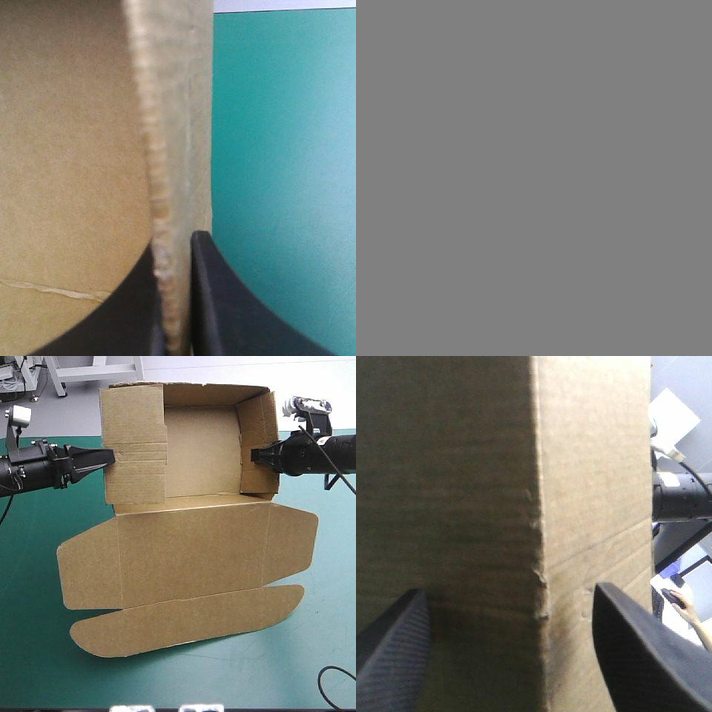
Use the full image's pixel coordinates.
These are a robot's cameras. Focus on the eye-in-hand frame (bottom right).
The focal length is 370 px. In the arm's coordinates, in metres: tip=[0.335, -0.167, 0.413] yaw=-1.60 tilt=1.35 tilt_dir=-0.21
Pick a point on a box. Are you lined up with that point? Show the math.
Box: at (535, 504)
Spot straight below the gripper: (511, 611)
Error right in the picture ≈ -0.020 m (measured in the arm's xy plane; from this camera angle, the point appears right of the landing spot)
Error up in the picture ≈ 0.003 m
Picture right, in the arm's axes = (cos(yaw), sin(yaw)) = (cos(-1.60), sin(-1.60)) = (-0.029, -1.000)
Picture up, in the arm's axes = (-sin(yaw), cos(yaw)) = (1.000, -0.029)
Move = error right · picture right + error up · picture up = -0.020 · (-0.029, -1.000) + 0.003 · (1.000, -0.029) = (0.004, 0.020) m
Target = tip + move = (0.335, -0.167) + (0.004, 0.020) = (0.339, -0.147) m
Distance to move = √(0.004² + 0.020²) = 0.02040 m
Lined up (within 0.02 m)? 0.02040 ≥ 0.02, so no
